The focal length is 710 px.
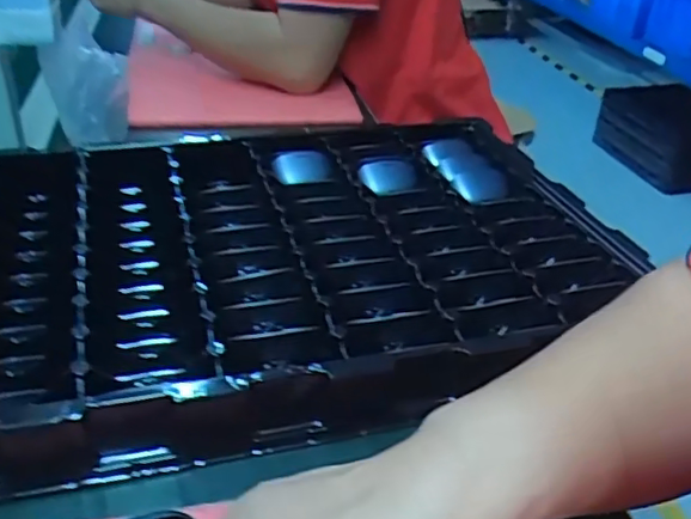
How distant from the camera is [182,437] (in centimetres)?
36.1

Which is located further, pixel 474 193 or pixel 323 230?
pixel 474 193

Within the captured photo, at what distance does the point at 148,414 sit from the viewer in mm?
351

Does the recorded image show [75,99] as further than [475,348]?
Yes

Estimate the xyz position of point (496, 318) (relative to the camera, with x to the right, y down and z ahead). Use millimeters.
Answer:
(94, 37, 441)

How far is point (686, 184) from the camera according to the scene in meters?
2.508

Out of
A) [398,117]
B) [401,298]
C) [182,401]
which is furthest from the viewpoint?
[398,117]

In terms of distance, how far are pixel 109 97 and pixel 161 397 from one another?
428 millimetres

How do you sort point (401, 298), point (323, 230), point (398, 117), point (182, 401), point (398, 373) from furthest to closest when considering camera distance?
point (398, 117)
point (323, 230)
point (401, 298)
point (398, 373)
point (182, 401)

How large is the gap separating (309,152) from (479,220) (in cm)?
17.3

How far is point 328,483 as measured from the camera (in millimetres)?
255

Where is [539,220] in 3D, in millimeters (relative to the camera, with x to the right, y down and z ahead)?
(149, -30, 542)

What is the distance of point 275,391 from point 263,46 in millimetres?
615

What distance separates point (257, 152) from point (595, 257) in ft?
0.969

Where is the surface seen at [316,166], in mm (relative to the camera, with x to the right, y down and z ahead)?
(-25, -80, 608)

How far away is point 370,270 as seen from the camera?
1.552 feet

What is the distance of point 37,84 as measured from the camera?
2.017 feet

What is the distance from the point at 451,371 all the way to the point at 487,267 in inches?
4.87

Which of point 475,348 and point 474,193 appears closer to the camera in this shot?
point 475,348

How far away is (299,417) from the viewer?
380 millimetres

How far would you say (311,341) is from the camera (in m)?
0.407

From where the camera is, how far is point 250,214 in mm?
521

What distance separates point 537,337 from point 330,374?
123 millimetres
